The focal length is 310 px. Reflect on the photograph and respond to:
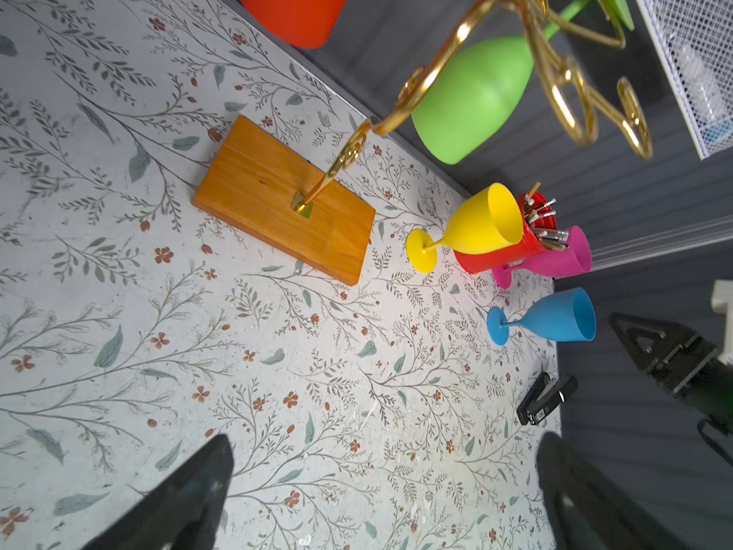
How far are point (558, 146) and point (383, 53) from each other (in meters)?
0.353

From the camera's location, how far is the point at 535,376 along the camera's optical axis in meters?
0.667

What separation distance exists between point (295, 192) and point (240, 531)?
349mm

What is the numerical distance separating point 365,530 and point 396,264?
337 millimetres

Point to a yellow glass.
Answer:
[481, 223]

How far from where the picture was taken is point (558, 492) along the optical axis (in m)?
0.080

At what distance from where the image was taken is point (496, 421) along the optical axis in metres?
0.560

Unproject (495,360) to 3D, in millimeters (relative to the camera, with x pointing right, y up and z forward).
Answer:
(256, -158, 598)

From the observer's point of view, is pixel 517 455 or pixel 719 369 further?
pixel 517 455

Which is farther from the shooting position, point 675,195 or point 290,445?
point 675,195

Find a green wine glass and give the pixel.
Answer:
[472,97]

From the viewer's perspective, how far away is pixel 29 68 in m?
0.298

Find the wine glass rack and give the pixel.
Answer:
(284, 200)

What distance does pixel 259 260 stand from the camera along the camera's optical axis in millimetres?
378

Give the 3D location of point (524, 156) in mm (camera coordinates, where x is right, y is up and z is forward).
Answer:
(311, 218, 588)

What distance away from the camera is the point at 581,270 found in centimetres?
53.2

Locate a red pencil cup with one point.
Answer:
[491,257]

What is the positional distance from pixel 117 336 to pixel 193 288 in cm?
7.2

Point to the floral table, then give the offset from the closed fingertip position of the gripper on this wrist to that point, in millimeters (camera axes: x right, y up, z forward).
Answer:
(86, 285), offset (-251, 42, 193)

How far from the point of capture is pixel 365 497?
0.389 metres

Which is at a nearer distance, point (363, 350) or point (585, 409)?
point (363, 350)

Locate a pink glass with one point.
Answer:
(562, 257)

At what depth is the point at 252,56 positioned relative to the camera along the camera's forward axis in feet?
1.420
